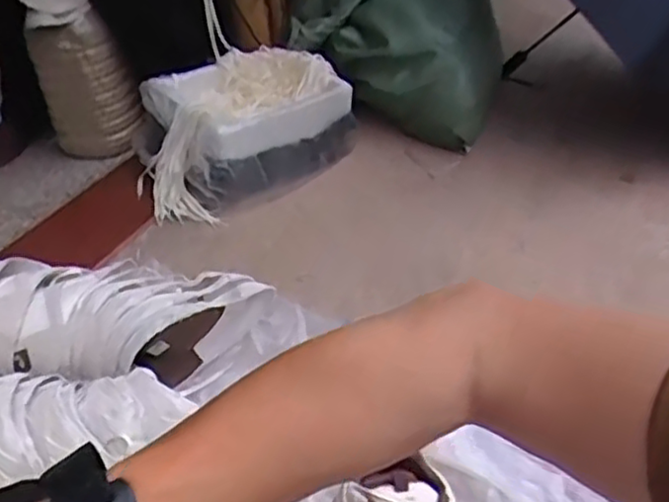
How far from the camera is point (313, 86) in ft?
4.59

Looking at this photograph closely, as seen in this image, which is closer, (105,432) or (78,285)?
(105,432)

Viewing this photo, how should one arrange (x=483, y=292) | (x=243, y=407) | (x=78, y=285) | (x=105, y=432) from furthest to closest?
(x=78, y=285) → (x=105, y=432) → (x=483, y=292) → (x=243, y=407)

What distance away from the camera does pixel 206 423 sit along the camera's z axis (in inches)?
11.32

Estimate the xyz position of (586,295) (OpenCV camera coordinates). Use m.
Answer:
(0.506, 0.090, 1.404)

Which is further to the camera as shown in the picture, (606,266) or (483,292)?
(606,266)

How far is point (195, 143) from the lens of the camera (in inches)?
48.76

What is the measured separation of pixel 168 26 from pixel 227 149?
344 millimetres

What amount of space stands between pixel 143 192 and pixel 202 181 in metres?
0.15

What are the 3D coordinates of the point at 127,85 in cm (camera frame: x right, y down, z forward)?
(-42.6, -34.1, 144.1)

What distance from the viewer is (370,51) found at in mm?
1454

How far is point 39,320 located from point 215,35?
0.78m

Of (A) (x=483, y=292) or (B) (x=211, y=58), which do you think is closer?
(A) (x=483, y=292)

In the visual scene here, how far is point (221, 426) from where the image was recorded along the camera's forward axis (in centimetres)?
28.5

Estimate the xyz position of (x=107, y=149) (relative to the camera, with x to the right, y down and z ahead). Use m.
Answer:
(-0.461, -0.205, 1.416)

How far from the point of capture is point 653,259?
1.36m

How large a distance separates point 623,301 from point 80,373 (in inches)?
41.60

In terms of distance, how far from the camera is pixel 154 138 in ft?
4.41

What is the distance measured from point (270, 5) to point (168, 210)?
0.61 metres

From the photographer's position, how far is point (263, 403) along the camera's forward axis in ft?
0.94

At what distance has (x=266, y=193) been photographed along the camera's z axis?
132.1 cm

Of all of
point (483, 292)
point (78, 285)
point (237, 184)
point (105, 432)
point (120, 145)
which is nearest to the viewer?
point (483, 292)

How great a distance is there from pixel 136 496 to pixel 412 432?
11.5cm
